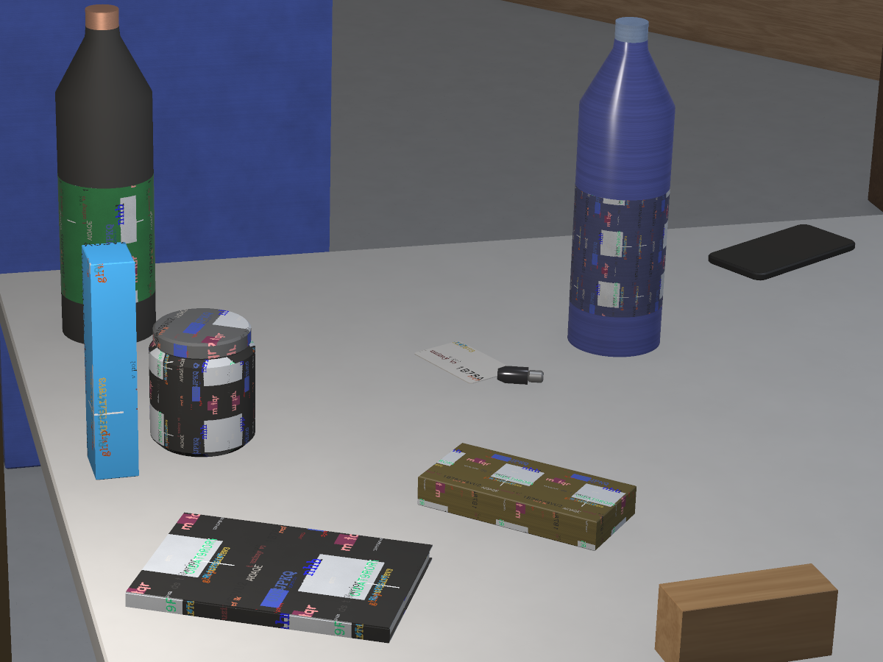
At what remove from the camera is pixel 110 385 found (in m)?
2.07

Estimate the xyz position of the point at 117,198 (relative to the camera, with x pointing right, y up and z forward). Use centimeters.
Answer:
(-29.5, 12.0, 231.2)

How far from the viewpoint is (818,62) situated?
236.08 inches

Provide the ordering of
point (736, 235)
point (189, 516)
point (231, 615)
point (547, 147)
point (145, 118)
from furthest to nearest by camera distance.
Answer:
point (547, 147)
point (736, 235)
point (145, 118)
point (189, 516)
point (231, 615)

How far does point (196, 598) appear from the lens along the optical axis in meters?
1.89

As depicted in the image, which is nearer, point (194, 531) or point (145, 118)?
point (194, 531)

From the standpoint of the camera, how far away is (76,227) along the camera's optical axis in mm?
2326

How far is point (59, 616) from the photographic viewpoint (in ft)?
11.27

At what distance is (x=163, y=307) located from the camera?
2458 millimetres

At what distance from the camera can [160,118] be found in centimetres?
370.7

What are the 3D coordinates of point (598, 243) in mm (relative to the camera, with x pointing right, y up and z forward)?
(144, 81, 2338)

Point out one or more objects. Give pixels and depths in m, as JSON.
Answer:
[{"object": "block", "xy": [747, 617], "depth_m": 1.825}, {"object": "box", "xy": [110, 360], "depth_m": 2.062}]

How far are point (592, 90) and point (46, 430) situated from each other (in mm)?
579

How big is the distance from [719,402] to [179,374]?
49.7 centimetres

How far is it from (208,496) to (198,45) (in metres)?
1.70

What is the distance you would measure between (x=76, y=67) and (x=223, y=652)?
2.200 feet

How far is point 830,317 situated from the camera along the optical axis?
248.3 centimetres

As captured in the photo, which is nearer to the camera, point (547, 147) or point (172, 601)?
point (172, 601)
